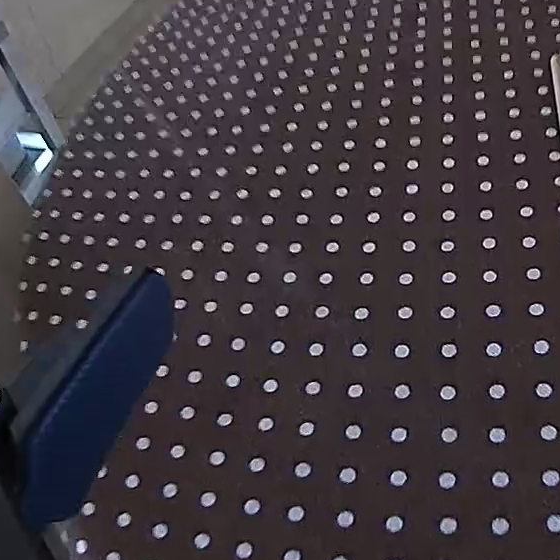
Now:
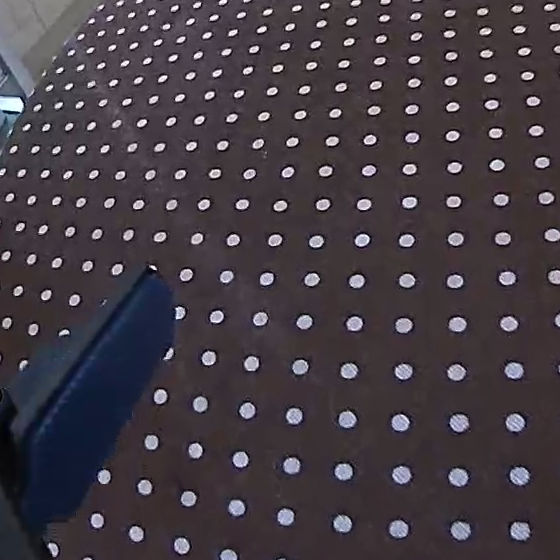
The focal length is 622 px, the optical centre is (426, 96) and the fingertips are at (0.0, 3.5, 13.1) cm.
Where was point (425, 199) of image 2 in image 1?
[421, 212]
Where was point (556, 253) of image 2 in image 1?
[531, 255]
